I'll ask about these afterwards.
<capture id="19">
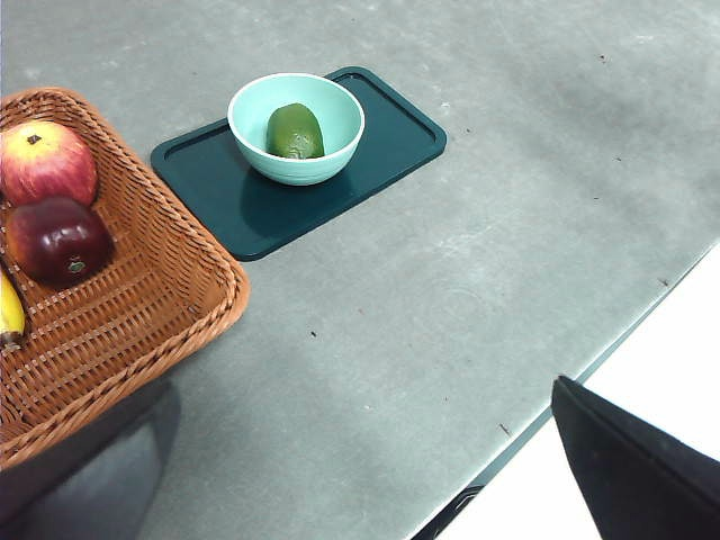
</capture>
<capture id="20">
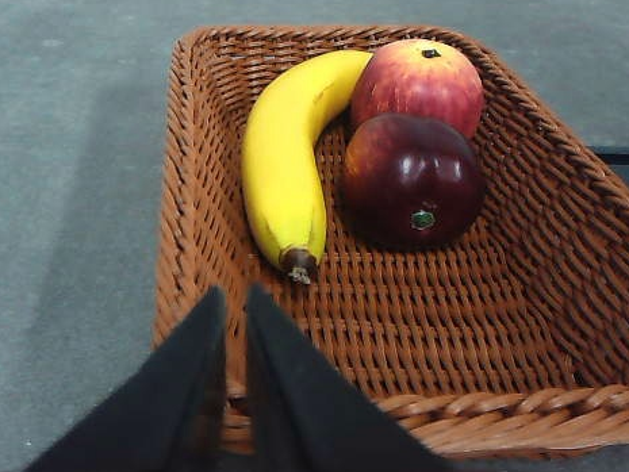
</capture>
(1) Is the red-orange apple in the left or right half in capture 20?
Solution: right
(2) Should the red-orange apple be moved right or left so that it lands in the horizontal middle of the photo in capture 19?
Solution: right
